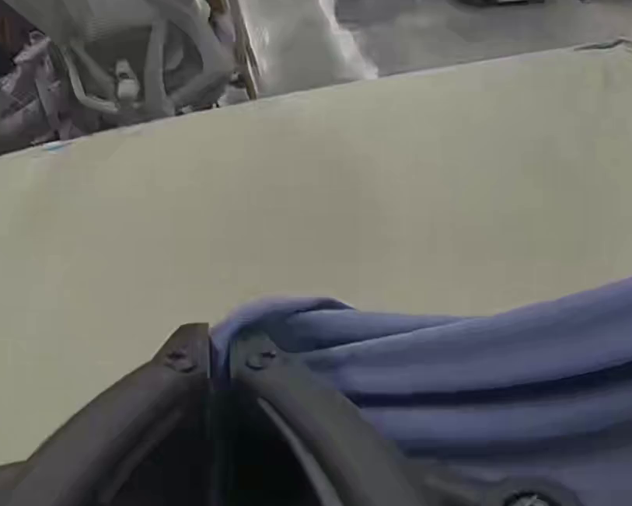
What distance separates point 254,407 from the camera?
94 millimetres

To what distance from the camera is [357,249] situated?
0.53 meters

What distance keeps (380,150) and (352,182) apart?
0.09m

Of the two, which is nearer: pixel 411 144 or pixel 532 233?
pixel 532 233

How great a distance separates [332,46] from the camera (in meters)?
2.39

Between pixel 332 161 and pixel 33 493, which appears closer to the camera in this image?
pixel 33 493

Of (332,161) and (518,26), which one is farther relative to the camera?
(518,26)

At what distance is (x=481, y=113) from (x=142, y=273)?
59.0 cm

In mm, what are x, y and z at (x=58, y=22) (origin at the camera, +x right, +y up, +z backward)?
(-605, 534, -822)

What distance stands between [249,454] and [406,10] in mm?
3085

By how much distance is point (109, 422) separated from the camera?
7.3 cm

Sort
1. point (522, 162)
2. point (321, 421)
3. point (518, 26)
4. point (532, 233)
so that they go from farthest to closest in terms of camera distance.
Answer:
point (518, 26) → point (522, 162) → point (532, 233) → point (321, 421)

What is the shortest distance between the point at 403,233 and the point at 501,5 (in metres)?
2.66

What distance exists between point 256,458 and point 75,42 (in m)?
1.14

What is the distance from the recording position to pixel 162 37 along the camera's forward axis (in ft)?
3.11

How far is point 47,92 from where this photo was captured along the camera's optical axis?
3.971 feet

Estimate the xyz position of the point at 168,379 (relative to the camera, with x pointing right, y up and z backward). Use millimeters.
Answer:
(-30, -28, -89)

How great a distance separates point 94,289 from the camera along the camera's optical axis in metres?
0.53

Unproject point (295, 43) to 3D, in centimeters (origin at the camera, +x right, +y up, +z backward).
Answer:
(-9.6, 128.8, -253.0)

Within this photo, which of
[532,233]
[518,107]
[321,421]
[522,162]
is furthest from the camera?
[518,107]

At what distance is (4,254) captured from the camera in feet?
1.97

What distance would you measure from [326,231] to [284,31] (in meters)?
2.64

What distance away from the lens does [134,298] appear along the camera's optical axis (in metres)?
0.51
